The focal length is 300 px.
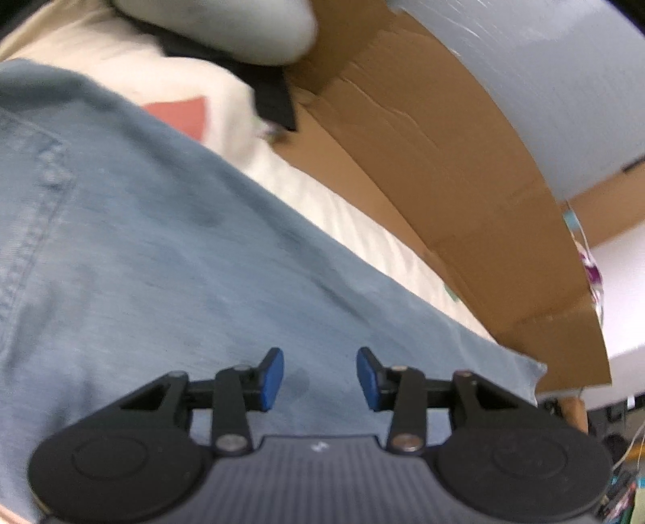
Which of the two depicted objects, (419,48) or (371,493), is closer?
(371,493)

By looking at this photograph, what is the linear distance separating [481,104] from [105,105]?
0.411m

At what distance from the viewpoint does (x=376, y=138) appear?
1.305 ft

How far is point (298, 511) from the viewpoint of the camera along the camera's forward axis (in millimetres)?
39

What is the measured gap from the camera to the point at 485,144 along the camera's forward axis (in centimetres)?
33.8

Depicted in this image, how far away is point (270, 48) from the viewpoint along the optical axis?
230 mm

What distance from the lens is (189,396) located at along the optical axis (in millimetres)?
83

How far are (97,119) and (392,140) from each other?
1.224 feet

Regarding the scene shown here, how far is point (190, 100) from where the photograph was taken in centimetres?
17.2

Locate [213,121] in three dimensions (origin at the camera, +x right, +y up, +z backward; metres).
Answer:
(-0.087, 0.120, -0.189)

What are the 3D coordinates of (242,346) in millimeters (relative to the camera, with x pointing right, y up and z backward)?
(-54, -42, -182)

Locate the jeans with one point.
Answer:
(169, 257)

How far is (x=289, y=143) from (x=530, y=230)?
1.225 ft

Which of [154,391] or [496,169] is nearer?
[154,391]

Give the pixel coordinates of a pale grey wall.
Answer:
(535,80)

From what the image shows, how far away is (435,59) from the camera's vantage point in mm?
292

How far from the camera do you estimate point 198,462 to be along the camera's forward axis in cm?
4.8

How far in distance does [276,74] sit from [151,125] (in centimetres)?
22.0

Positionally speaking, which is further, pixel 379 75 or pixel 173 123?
pixel 379 75
